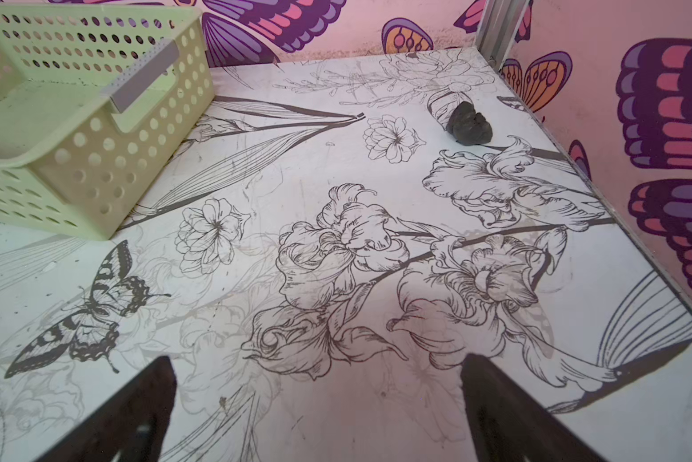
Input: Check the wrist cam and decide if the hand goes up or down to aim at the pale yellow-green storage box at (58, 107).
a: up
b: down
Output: a
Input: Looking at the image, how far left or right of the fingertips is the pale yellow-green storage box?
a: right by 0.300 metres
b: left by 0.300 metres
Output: b
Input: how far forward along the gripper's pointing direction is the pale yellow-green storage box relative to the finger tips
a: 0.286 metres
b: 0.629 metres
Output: a
